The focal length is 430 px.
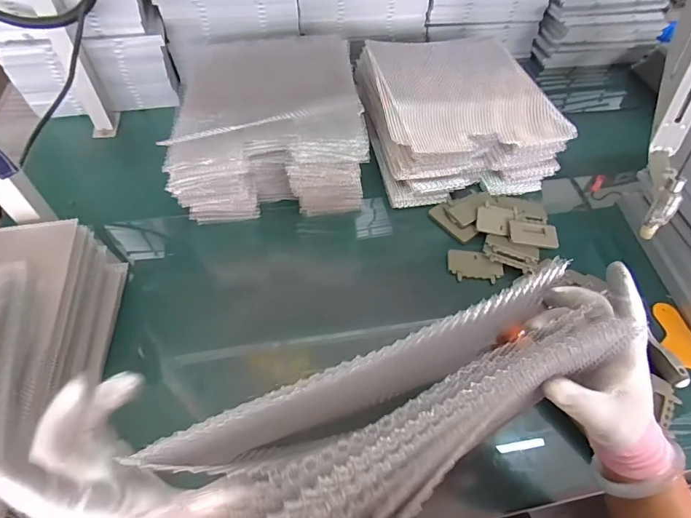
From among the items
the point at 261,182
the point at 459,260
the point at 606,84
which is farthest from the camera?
the point at 606,84

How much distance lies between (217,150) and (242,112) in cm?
9.4

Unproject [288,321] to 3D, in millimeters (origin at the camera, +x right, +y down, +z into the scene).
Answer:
(-102, 114, 793)

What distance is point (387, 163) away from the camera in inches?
29.51

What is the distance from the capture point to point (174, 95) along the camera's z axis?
0.851 metres

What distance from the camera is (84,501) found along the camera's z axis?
0.782 ft

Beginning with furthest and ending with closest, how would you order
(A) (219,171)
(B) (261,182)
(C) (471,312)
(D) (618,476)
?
(B) (261,182), (A) (219,171), (D) (618,476), (C) (471,312)

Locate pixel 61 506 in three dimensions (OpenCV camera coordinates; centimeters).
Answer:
(-14.2, 12.4, 22.6)

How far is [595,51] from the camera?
37.32 inches

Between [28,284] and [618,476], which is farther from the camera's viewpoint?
[28,284]

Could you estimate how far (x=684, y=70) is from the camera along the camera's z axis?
28.5cm

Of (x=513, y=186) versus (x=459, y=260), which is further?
(x=513, y=186)

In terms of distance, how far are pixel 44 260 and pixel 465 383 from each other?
497 millimetres

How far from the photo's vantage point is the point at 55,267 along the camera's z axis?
1.717 ft

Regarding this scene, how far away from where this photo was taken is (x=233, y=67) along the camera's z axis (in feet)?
2.328

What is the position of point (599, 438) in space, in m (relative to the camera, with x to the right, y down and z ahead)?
(0.197, 0.139, 0.319)

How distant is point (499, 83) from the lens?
74.0 cm

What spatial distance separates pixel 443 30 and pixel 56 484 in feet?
3.398

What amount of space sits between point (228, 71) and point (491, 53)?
50.3cm

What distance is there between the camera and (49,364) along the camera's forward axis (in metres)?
0.463

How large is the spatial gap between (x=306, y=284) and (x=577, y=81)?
837mm

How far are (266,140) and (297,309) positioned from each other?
319mm

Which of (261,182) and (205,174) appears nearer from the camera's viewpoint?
(205,174)
